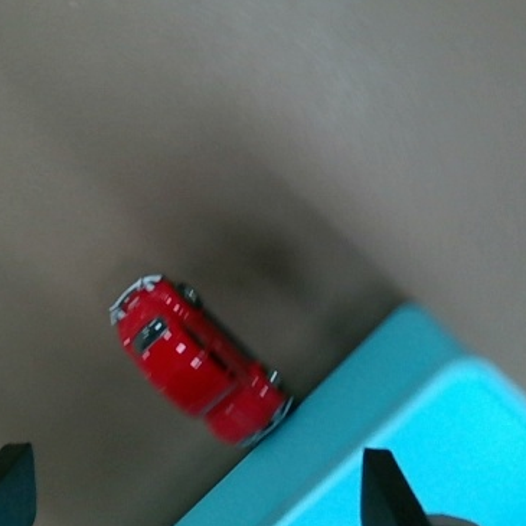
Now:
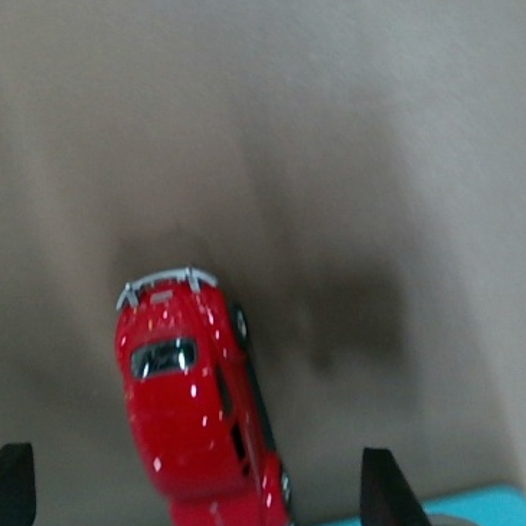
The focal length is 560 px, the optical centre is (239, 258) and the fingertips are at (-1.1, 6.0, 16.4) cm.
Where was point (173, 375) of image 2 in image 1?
[160, 344]
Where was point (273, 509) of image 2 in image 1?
[268, 395]
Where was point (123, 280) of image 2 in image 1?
[109, 304]
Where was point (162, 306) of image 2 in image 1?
[136, 308]
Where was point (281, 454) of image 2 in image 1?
[262, 360]
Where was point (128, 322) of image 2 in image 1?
[123, 329]
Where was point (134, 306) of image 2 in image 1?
[122, 317]
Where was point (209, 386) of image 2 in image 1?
[185, 339]
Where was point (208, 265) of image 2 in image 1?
[156, 265]
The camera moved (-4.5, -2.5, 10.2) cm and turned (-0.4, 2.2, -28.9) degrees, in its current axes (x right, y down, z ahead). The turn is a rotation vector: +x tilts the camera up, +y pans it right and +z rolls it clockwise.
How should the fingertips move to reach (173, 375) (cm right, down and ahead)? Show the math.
Match in image 1: (160, 344)
Lens distortion: small
Corrected for the turn = (160, 344) rotated by (0.4, -2.2, 28.9) degrees = (108, 286)
Shift in y = 286 - 375 = -89 px
Pixels from centre = 286 - 258 = 28 px
Depth = (focal length × move down - pixels from centre × move ahead) / shift = (560 × (-2.5) - 28 × 10.2) / (-89) = (-1400 - 285.6) / (-89) = -1685.6 / (-89) = 18.9 cm
Right of the camera = (x - centre x) × depth / focal length = (173 - 239) × 18.9 / 560 = -2.2 cm
Down from the camera = (y - centre y) × depth / focal length = (375 - 258) × 18.9 / 560 = 3.9 cm
Offset = (right, down, depth) - fingertips = (-2.2, 3.9, 18.9) - (-1.1, 6.0, 16.4) = (-1.1, -2.1, 2.5) cm
Between the fingers? no
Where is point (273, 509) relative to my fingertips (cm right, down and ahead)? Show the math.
Match in image 1: (268, 395)
Lens distortion: small
Corrected for the turn = (268, 395) rotated by (0.4, -2.2, 28.9) degrees = (179, 383)
Shift in y = 383 - 509 = -126 px
Pixels from centre = 383 - 258 = 125 px
Depth = (focal length × move down - pixels from centre × move ahead) / shift = (560 × (-2.5) - 125 × 10.2) / (-126) = (-1400 - 1275) / (-126) = -2675 / (-126) = 21.2 cm
Right of the camera = (x - centre x) × depth / focal length = (273 - 239) × 21.2 / 560 = 1.3 cm
Down from the camera = (y - centre y) × depth / focal length = (509 - 258) × 21.2 / 560 = 9.5 cm
Offset = (right, down, depth) - fingertips = (1.3, 9.5, 21.2) - (-1.1, 6.0, 16.4) = (2.4, 3.5, 4.8) cm
Between the fingers? no
